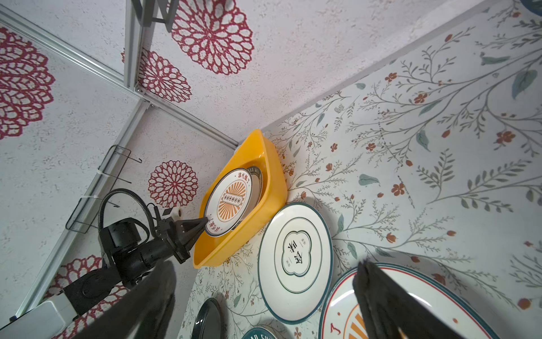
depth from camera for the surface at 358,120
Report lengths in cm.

about 35.1cm

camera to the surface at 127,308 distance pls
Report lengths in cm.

about 6.5cm

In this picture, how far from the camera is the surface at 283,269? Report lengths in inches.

about 13.9in

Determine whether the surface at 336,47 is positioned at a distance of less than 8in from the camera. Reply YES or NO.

NO

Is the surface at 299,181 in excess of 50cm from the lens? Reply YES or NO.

NO

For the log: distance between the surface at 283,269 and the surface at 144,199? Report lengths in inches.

about 21.5in

